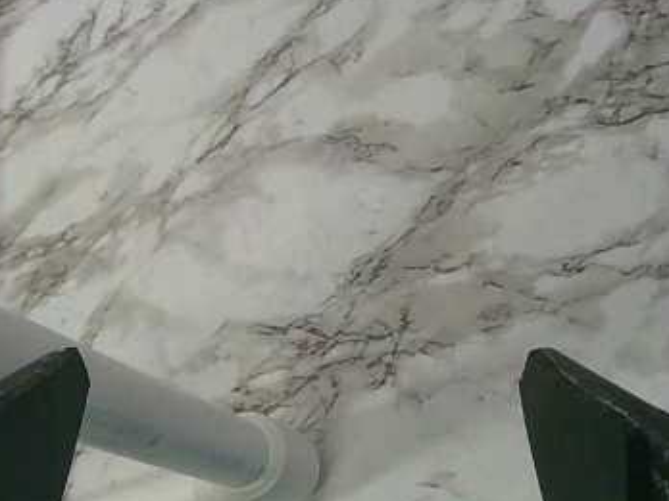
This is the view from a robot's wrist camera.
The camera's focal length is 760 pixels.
Would point (345, 135) be farther from the viewpoint than point (225, 12)?
No
Could you tell me how far apart point (74, 45) and point (273, 12) really are (centimetres)?
~14.8 centimeters
Which one is more in the foreground, point (172, 106) or point (4, 365)?
Point (4, 365)
Next, the distance between point (172, 106) and point (12, 96). In centimetres, please.
~13.6 centimeters
Quick sanity check: point (74, 45) more than 20 centimeters out from the camera?
Yes
